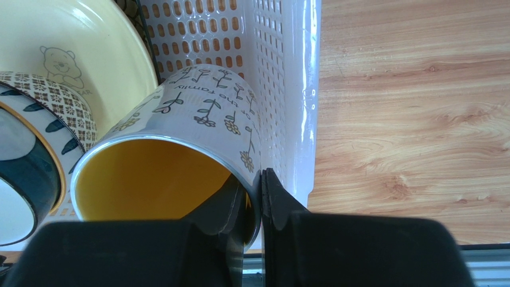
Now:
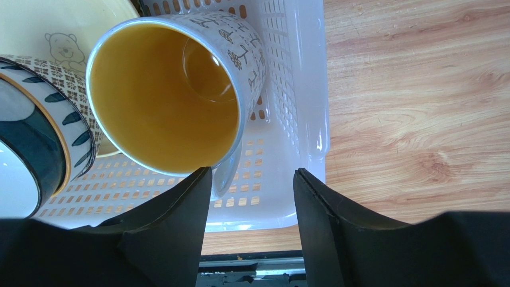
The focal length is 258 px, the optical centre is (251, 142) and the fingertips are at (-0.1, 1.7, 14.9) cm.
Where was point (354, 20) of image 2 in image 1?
[338, 60]
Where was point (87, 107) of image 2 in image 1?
[84, 131]
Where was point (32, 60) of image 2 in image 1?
[31, 82]
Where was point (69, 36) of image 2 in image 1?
[67, 53]
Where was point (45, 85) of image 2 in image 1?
[45, 112]
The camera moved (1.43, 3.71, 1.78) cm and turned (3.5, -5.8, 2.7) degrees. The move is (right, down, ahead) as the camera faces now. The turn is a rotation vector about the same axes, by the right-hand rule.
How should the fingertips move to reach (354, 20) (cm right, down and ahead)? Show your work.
Same point in image 1: (338, 60)
Lens distortion: small
With the camera's turn undone = (338, 60) rotated by (-3.5, 5.8, -2.7) degrees = (363, 70)
Disparity in y = 70 - 20 = 50 px
Pixels from centre = 70 - 142 = -72 px
Depth = (focal length * move down - pixels from centre * move ahead) / disparity = (258 * 3.71 - (-72) * 1.78) / 50 = (957.18 - (-128.16)) / 50 = 1085.34 / 50 = 21.7 cm
Right of the camera ~ 8.6 cm
Down from the camera ~ -10.4 cm
Offset = (right, down, depth) - fingertips = (8.6, -10.4, 21.7) - (-0.1, 1.7, 14.9) = (8.7, -12.1, 6.8) cm
Between the fingers? no
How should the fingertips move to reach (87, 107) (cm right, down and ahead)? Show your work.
Same point in image 1: (84, 131)
Lens distortion: small
With the camera's turn undone = (84, 131) rotated by (-3.5, 5.8, -2.7) degrees = (119, 154)
Disparity in y = 154 - 107 = 47 px
Pixels from centre = 154 - 142 = 12 px
Depth = (focal length * move down - pixels from centre * move ahead) / disparity = (258 * 3.71 - 12 * 1.78) / 47 = (957.18 - 21.36) / 47 = 935.82 / 47 = 19.9 cm
Right of the camera ~ -12.9 cm
Down from the camera ~ -2.8 cm
Offset = (right, down, depth) - fingertips = (-12.9, -2.8, 19.9) - (-0.1, 1.7, 14.9) = (-12.8, -4.5, 5.0) cm
Between the fingers? no
